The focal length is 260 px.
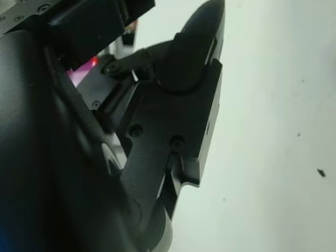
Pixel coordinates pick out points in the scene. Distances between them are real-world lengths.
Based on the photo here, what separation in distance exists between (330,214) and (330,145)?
0.099 ft

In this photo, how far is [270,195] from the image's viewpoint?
0.161 m

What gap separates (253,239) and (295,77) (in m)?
0.108

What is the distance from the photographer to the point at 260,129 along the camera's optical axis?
0.525ft

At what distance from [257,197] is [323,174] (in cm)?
5.4

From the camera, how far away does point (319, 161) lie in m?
0.126

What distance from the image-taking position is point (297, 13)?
0.401 ft

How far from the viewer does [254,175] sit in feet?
0.568

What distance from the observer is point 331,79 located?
0.371ft

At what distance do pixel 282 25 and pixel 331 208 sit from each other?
8.4 centimetres

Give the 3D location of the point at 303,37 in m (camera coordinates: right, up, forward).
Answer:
(0.059, 0.040, 0.122)

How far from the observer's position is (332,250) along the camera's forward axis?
0.417ft

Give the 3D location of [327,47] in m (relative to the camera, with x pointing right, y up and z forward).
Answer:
(0.063, 0.032, 0.112)

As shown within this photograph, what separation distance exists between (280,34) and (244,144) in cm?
7.2

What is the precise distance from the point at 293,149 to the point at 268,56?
0.049 m

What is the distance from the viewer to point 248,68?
0.528ft

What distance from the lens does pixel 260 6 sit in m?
0.144

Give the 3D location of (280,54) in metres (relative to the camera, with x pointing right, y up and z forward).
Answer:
(0.055, 0.036, 0.136)
